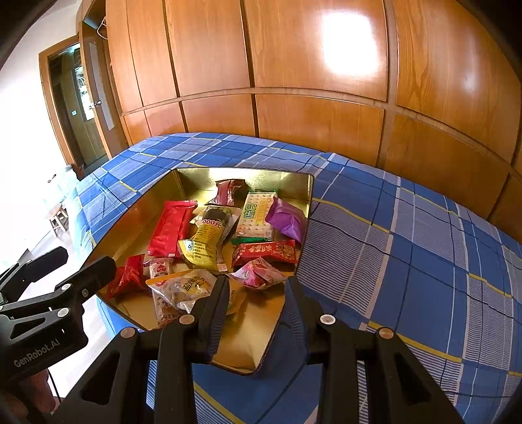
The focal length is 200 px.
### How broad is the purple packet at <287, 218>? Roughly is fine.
It's about 52 millimeters across.

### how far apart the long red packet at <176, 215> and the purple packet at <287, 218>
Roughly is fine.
They're about 170 millimeters apart.

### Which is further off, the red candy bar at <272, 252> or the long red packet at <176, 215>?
Probably the long red packet.

